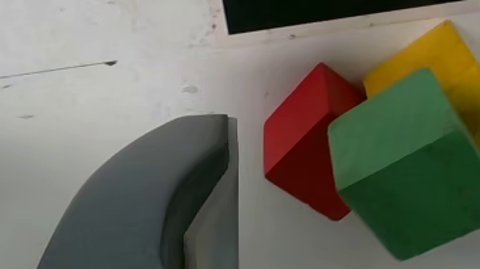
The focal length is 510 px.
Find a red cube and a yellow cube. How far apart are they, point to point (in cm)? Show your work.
Red cube: at (297, 152), depth ≈ 19.5 cm
Yellow cube: at (440, 50), depth ≈ 18.8 cm
Gap across the image ≈ 6.4 cm
Depth gap = 19.5 - 18.8 = 0.7 cm
Distance = √(gap across the image² + depth gap²) = √(6.4² + 0.7²) = 6.4 cm
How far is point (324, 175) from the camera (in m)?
0.200
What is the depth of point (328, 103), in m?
0.186
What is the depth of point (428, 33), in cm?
19.8
